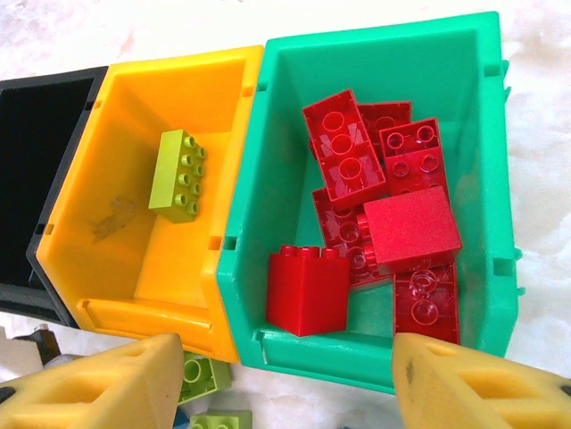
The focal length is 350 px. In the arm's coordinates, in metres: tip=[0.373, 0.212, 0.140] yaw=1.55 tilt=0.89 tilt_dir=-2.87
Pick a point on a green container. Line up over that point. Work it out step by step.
Green container: at (357, 357)
Where the gripper would land: (346, 356)
Gap right in the picture ≈ 0.005 m
Gap up in the picture ≈ 0.000 m
Picture right, in the arm's axes = (cos(yaw), sin(yaw)) = (cos(1.55), sin(1.55)) = (0.021, 1.000)
Picture up, in the arm's axes = (-sin(yaw), cos(yaw)) = (-1.000, 0.021)
Move = gap right × picture right + gap up × picture up = 0.005 × (0.021, 1.000) + 0.000 × (-1.000, 0.021) = (0.000, 0.005) m
New position = tip + move = (0.373, 0.212) + (0.000, 0.005) = (0.373, 0.217) m
Length of the move = √(0.000² + 0.005²) = 0.005 m
Lined up to begin with (within 0.02 m)? 0.005 < 0.02, so yes
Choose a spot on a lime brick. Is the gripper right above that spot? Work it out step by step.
Lime brick: at (178, 174)
Where the gripper would land: (346, 356)
Gap right in the picture ≈ -0.115 m
Gap up in the picture ≈ 0.125 m
Picture right, in the arm's axes = (cos(yaw), sin(yaw)) = (cos(1.55), sin(1.55)) = (0.021, 1.000)
Picture up, in the arm's axes = (-sin(yaw), cos(yaw)) = (-1.000, 0.021)
Move = gap right × picture right + gap up × picture up = -0.115 × (0.021, 1.000) + 0.125 × (-1.000, 0.021) = (-0.127, -0.112) m
New position = tip + move = (0.373, 0.212) + (-0.127, -0.112) = (0.246, 0.100) m
Length of the move = √((-0.127)² + (-0.112)²) = 0.169 m
Lined up (within 0.02 m)? 0.169 ≥ 0.02, so no
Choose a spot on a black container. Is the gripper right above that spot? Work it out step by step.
Black container: at (36, 179)
Where the gripper would land: (346, 356)
Gap right in the picture ≈ -0.268 m
Gap up in the picture ≈ 0.150 m
Picture right, in the arm's axes = (cos(yaw), sin(yaw)) = (cos(1.55), sin(1.55)) = (0.021, 1.000)
Picture up, in the arm's axes = (-sin(yaw), cos(yaw)) = (-1.000, 0.021)
Move = gap right × picture right + gap up × picture up = -0.268 × (0.021, 1.000) + 0.150 × (-1.000, 0.021) = (-0.156, -0.265) m
New position = tip + move = (0.373, 0.212) + (-0.156, -0.265) = (0.217, -0.053) m
Length of the move = √((-0.156)² + (-0.265)²) = 0.308 m
Lined up (within 0.02 m)? 0.308 ≥ 0.02, so no
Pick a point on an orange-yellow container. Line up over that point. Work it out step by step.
Orange-yellow container: at (152, 295)
Where the gripper would land: (346, 356)
Gap right in the picture ≈ -0.148 m
Gap up in the picture ≈ 0.045 m
Picture right, in the arm's axes = (cos(yaw), sin(yaw)) = (cos(1.55), sin(1.55)) = (0.021, 1.000)
Picture up, in the arm's axes = (-sin(yaw), cos(yaw)) = (-1.000, 0.021)
Move = gap right × picture right + gap up × picture up = -0.148 × (0.021, 1.000) + 0.045 × (-1.000, 0.021) = (-0.048, -0.147) m
New position = tip + move = (0.373, 0.212) + (-0.048, -0.147) = (0.325, 0.065) m
Length of the move = √((-0.048)² + (-0.147)²) = 0.155 m
Lined up to begin with (within 0.02 m)? 0.155 ≥ 0.02, so no
